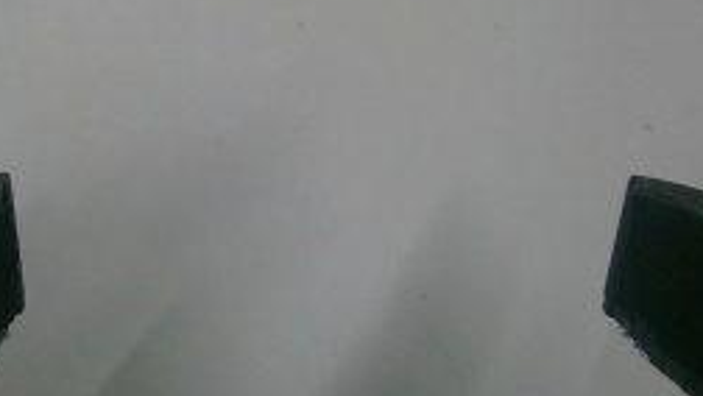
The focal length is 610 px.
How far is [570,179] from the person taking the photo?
174 mm

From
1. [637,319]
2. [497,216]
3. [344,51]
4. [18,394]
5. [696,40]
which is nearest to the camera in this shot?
[637,319]

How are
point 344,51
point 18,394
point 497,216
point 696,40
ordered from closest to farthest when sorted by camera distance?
1. point 18,394
2. point 497,216
3. point 344,51
4. point 696,40

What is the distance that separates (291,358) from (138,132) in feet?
0.23

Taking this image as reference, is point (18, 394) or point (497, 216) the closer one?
point (18, 394)

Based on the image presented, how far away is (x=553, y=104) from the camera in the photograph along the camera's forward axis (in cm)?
18.8

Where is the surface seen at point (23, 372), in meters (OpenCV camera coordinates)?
(-0.066, 0.035, 0.115)

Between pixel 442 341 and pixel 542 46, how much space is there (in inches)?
4.30

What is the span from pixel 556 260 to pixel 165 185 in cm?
9.8

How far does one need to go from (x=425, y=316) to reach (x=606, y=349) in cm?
4.2

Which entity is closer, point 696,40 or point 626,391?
point 626,391

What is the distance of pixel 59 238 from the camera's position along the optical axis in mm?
131

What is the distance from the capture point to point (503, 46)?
198mm

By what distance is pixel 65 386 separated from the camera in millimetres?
116

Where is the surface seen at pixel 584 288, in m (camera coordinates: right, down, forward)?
(0.054, 0.021, 0.156)

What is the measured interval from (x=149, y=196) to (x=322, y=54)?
7.0 cm

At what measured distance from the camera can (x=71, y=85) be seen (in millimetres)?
154

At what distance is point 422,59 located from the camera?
0.19 metres

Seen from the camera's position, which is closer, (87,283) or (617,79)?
(87,283)

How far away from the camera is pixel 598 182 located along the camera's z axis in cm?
17.5

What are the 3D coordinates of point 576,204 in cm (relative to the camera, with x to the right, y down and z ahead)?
(5.8, 0.1, 16.9)

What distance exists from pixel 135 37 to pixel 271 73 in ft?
0.14

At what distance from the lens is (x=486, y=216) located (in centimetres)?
16.1
